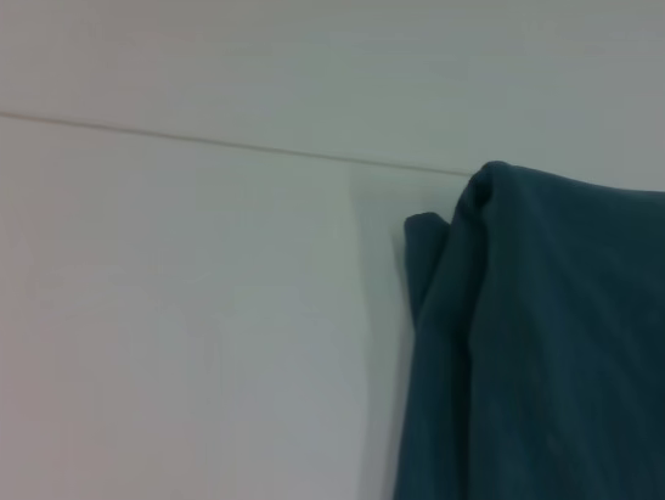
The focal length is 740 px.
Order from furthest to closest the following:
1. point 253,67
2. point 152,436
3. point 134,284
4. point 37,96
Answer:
point 253,67
point 37,96
point 134,284
point 152,436

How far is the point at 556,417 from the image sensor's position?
0.747 feet

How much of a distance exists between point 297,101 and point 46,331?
0.499 feet

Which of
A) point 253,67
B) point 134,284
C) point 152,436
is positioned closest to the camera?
point 152,436

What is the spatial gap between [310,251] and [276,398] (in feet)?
0.205

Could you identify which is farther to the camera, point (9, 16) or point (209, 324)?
point (9, 16)

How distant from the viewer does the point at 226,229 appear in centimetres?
26.8

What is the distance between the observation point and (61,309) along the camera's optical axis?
23.1 cm

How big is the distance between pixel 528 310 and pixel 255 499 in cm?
10.5

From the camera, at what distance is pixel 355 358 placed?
0.803 ft

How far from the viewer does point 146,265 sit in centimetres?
24.9

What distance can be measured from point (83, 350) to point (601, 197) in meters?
0.191

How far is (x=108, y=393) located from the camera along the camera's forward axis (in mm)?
217

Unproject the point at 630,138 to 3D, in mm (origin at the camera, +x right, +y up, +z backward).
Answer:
(147, 55, -367)

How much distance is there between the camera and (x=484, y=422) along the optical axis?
22.8 centimetres

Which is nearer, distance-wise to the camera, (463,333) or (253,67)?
(463,333)

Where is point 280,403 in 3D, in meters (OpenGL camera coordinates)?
(-0.016, -0.047, -0.228)

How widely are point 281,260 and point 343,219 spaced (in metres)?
0.034

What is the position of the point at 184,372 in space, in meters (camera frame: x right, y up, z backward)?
(-0.045, -0.037, -0.226)

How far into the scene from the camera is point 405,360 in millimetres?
249

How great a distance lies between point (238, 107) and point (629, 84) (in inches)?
8.68

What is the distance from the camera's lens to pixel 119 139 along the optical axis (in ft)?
0.936
